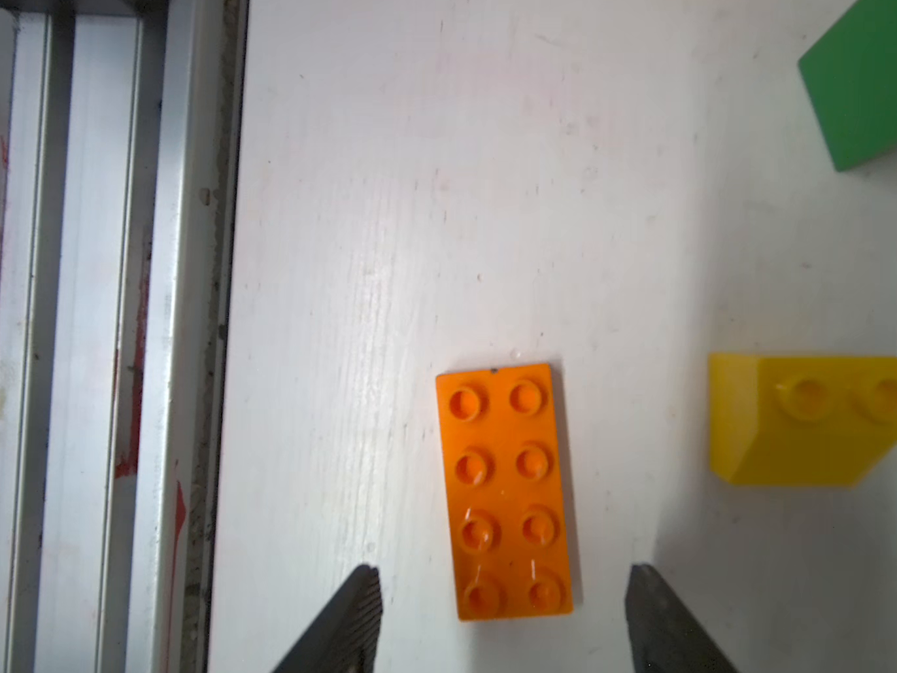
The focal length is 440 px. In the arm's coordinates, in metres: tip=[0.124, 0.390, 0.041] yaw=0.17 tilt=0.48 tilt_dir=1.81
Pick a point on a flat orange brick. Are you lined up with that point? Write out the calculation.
Flat orange brick: pixel (507, 492)
Spot straight below the gripper: (505, 536)
Offset right in the picture ≈ 0.000 m
Offset up in the picture ≈ 0.011 m
Picture right, in the arm's axes = (cos(yaw), sin(yaw)) = (cos(0.17), sin(0.17)) = (0.986, 0.169)
Picture up, in the arm's axes = (-sin(yaw), cos(yaw)) = (-0.169, 0.986)
Move = offset right · picture right + offset up · picture up = 0.000 · (0.986, 0.169) + 0.011 · (-0.169, 0.986) = (-0.002, 0.011) m
Goal = tip + move = (0.124, 0.390) + (-0.002, 0.011) = (0.122, 0.401) m
Distance to move = √((-0.002)² + 0.011²) = 0.011 m
Lined up (within 0.02 m)? 0.011 < 0.02, so yes
